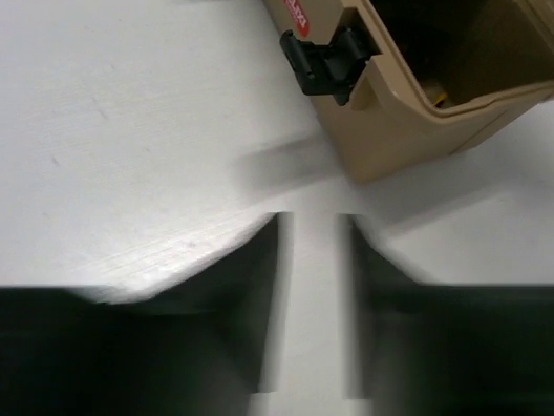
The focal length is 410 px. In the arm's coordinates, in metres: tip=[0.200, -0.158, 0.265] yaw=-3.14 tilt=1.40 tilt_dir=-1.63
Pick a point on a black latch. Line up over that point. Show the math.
Black latch: at (327, 69)
Going straight down, the gripper lands at: (222, 327)
Gap right in the image ≈ 0.046 m
Gap up in the image ≈ 0.193 m
Image right, in the arm's axes = (cos(yaw), sin(yaw)) = (cos(-3.14), sin(-3.14)) = (-1.000, -0.002)
Image up, in the arm's axes = (-sin(yaw), cos(yaw)) = (0.002, -1.000)
Move = gap right × image right + gap up × image up = 0.046 × (-1.000, -0.002) + 0.193 × (0.002, -1.000) = (-0.046, -0.193) m
Goal = tip + move = (0.200, -0.158) + (-0.046, -0.193) = (0.154, -0.351) m
Length of the move = √((-0.046)² + (-0.193)²) = 0.198 m
Already lined up (within 0.02 m)? 0.198 ≥ 0.02, so no
